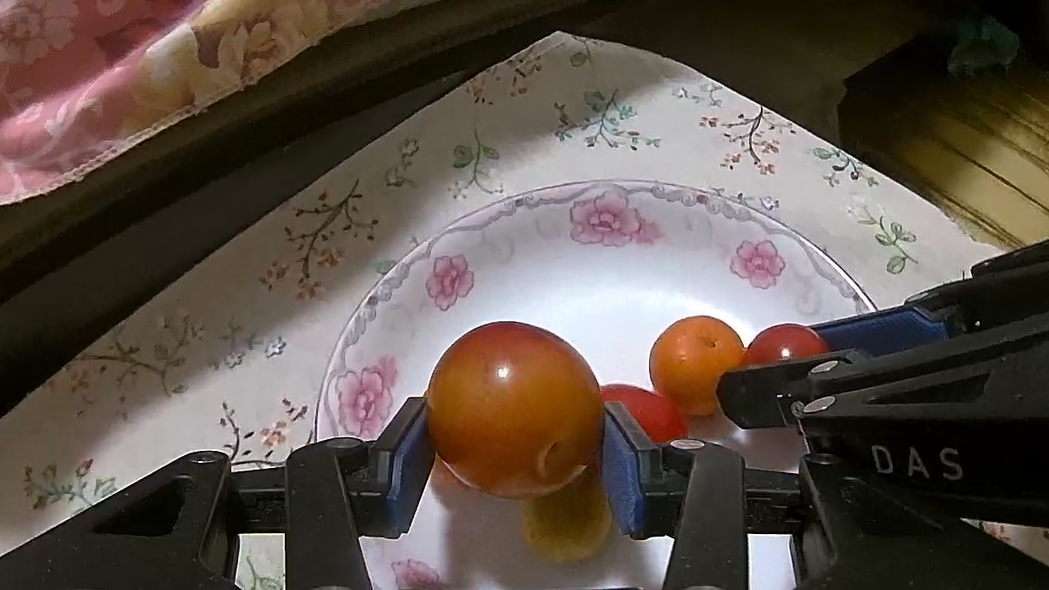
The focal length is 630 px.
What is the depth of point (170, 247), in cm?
24.0
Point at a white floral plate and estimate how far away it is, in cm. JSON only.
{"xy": [600, 264], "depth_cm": 24.0}
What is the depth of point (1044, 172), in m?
0.73
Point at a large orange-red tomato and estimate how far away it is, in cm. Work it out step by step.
Location: (515, 406)
Opposite edges: (514, 322), (514, 498)
Size in the image = 498 − 322 = 176 px
Real size ≈ 3.9 cm
Depth = focal length × real size / size in the image = 630 × 3.9 / 176 = 14.0 cm
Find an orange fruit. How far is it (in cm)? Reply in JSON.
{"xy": [690, 356], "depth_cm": 19.0}
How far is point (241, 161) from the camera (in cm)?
24.5
